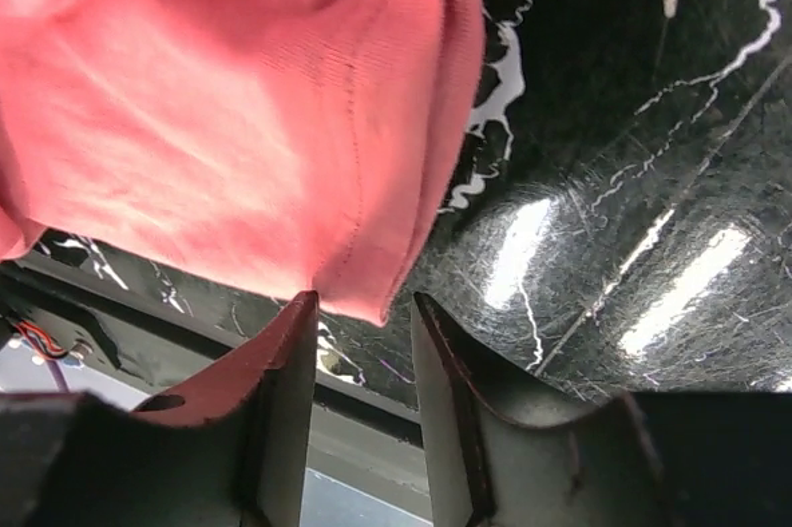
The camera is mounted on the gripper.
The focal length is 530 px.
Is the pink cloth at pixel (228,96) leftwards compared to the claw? yes
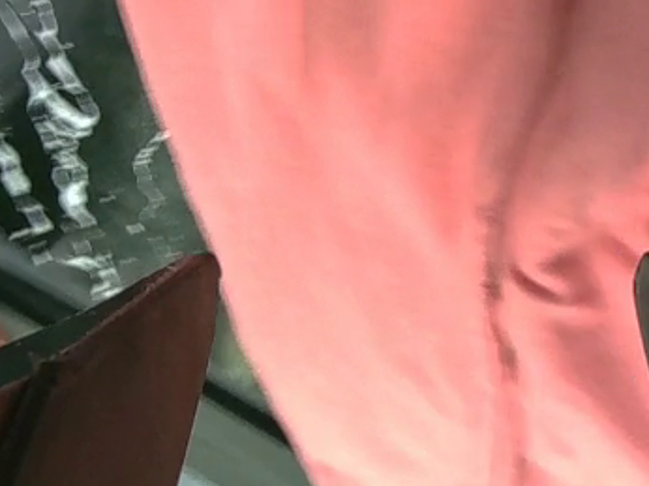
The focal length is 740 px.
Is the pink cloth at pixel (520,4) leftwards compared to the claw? no
